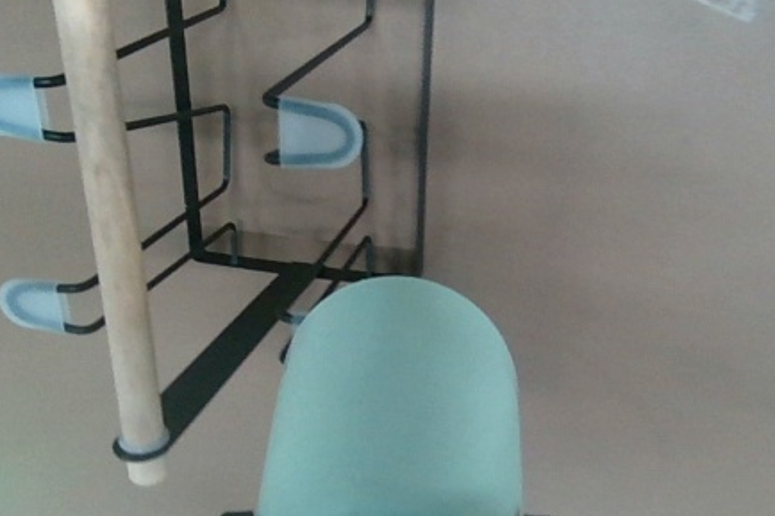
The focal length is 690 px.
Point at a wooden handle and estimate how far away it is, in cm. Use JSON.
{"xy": [86, 61], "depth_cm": 17.9}
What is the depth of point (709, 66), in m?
0.313
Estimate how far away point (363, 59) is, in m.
0.339
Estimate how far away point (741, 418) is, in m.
0.385
